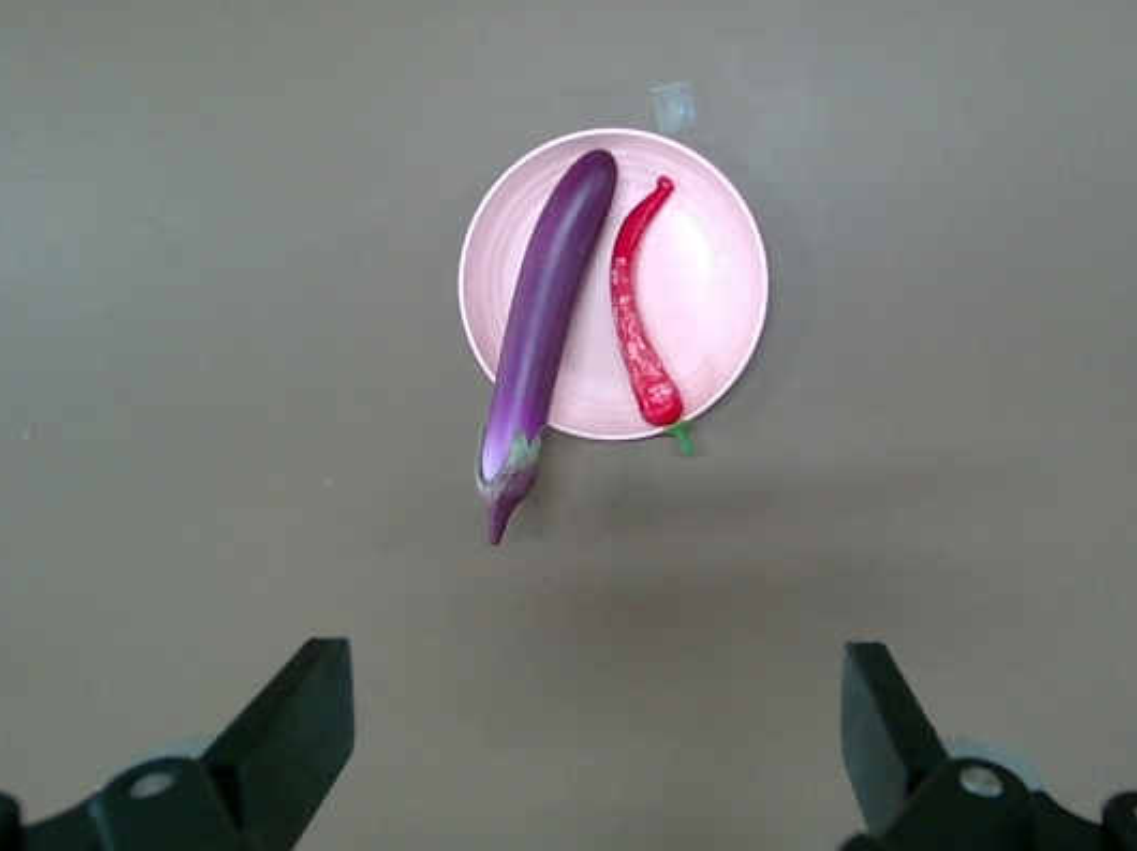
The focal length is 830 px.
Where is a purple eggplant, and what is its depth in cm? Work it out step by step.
Location: (567, 230)
Endpoints: (489, 511), (587, 153)
Apparent size = sqrt((587 - 489)**2 + (511 - 153)**2) = 371 px
Actual size ~ 22.9 cm
Depth = focal length * actual size / apparent size = 830 * 22.9 / 371 = 51.2 cm
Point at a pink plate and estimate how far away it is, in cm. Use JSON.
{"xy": [700, 266], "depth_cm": 54.1}
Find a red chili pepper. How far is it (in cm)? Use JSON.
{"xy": [657, 395], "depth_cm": 51.9}
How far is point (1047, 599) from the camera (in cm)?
54.2
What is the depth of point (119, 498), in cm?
58.8
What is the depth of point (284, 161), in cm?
56.4
